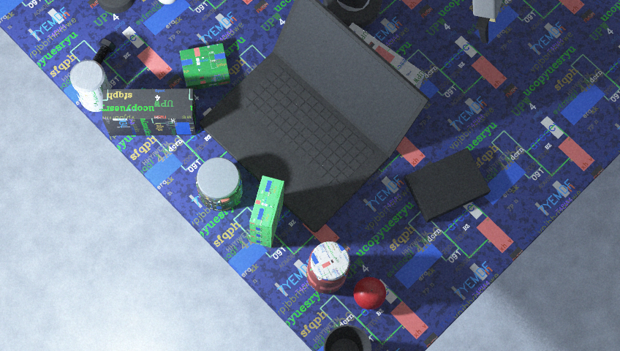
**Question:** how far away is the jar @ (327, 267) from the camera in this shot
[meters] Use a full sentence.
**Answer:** In camera coordinates, the jar @ (327, 267) has a depth of 1.92 meters.

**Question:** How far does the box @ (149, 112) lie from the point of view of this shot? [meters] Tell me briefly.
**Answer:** The camera is separated from the box @ (149, 112) by 2.03 meters.

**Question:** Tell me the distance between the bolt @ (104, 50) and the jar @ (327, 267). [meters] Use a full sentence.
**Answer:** The straight-line distance between the bolt @ (104, 50) and the jar @ (327, 267) is 0.65 meters.

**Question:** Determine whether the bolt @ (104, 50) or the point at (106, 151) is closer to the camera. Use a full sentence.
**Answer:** Looking at the bolt @ (104, 50) and the point at (106, 151), the camera sits closer to the bolt @ (104, 50).

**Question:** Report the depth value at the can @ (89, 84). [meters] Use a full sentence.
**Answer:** The z-distance from the camera to the can @ (89, 84) is 2.01 meters.

